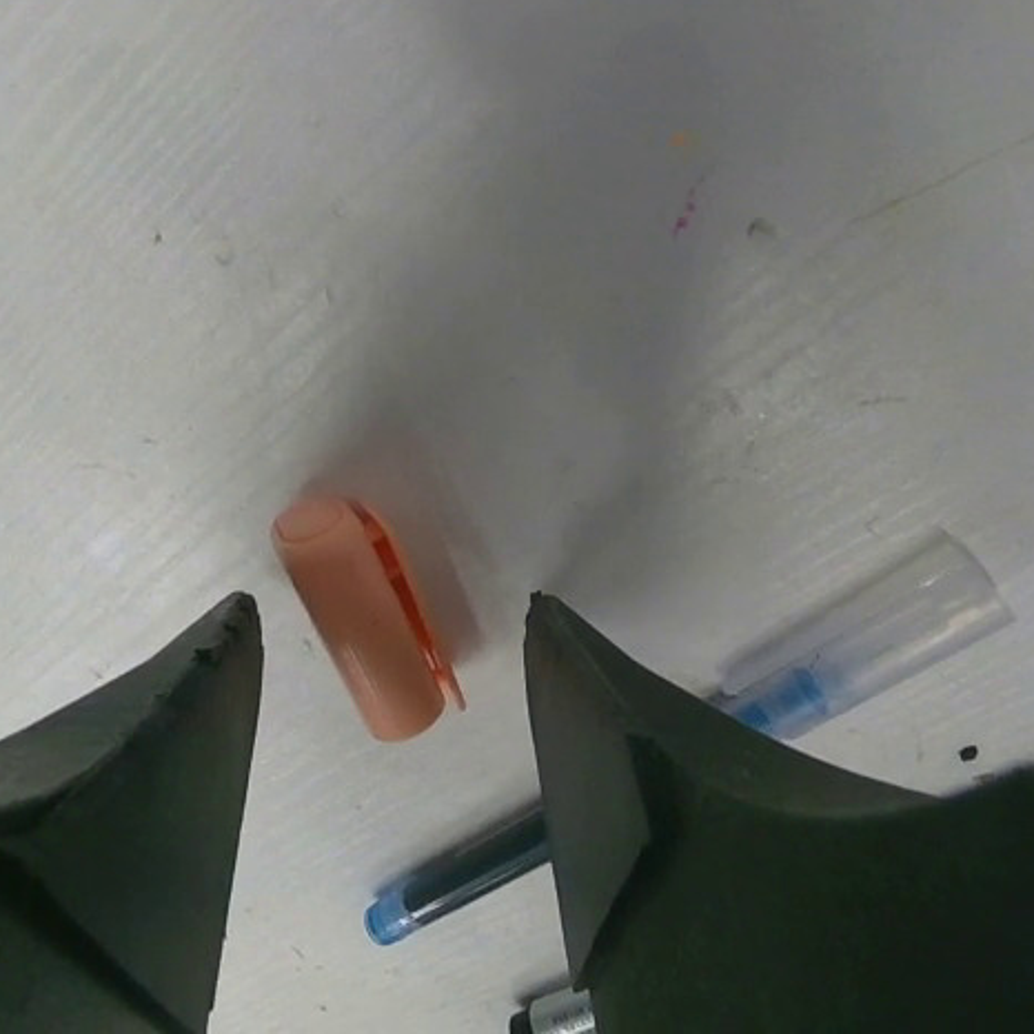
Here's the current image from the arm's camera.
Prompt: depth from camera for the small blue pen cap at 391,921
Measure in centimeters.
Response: 18.8

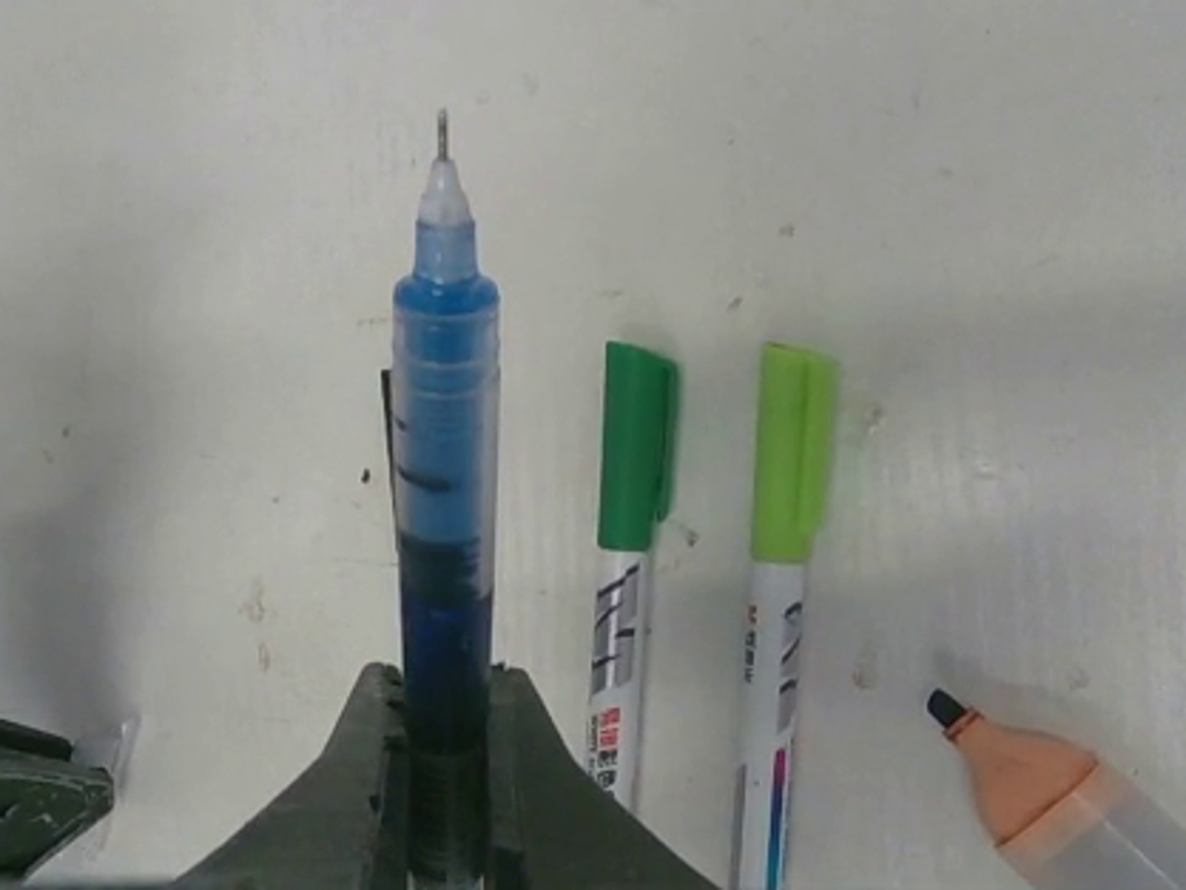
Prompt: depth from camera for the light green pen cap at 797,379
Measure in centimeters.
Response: 20.4

